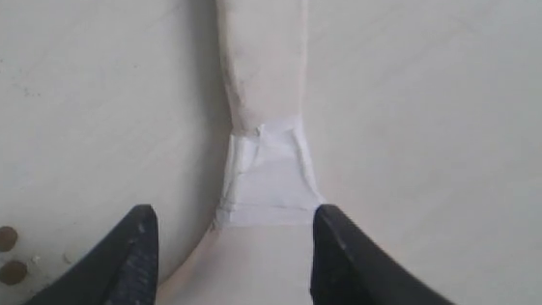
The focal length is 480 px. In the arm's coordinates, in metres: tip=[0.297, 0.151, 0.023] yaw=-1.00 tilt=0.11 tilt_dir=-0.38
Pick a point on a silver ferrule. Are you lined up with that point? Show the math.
Silver ferrule: at (271, 175)
Where the gripper would land: (229, 193)
Gap right in the image: about 0.012 m
Gap up in the image: about 0.005 m
Image right, in the arm's axes = (cos(yaw), sin(yaw)) = (cos(-1.00), sin(-1.00)) = (0.540, -0.841)
Image up, in the arm's axes = (-sin(yaw), cos(yaw)) = (0.841, 0.540)
Move = gap right * image right + gap up * image up = 0.012 * (0.540, -0.841) + 0.005 * (0.841, 0.540) = (0.011, -0.007) m
Goal = tip + move = (0.297, 0.151) + (0.011, -0.007) = (0.308, 0.144) m
Length of the move = sqrt(0.011^2 + (-0.007)^2) = 0.013 m
Lined up (within 0.02 m)? 0.013 < 0.02, so yes
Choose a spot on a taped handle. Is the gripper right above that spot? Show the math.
Taped handle: at (259, 40)
Where the gripper would land: (229, 193)
Gap right in the image: about 0.007 m
Gap up in the image: about 0.046 m
Image right, in the arm's axes = (cos(yaw), sin(yaw)) = (cos(-1.00), sin(-1.00)) = (0.540, -0.841)
Image up, in the arm's axes = (-sin(yaw), cos(yaw)) = (0.841, 0.540)
Move = gap right * image right + gap up * image up = 0.007 * (0.540, -0.841) + 0.046 * (0.841, 0.540) = (0.042, 0.019) m
Goal = tip + move = (0.297, 0.151) + (0.042, 0.019) = (0.339, 0.170) m
Length of the move = sqrt(0.042^2 + 0.019^2) = 0.046 m
Lined up (within 0.02 m)? 0.046 >= 0.02, so no
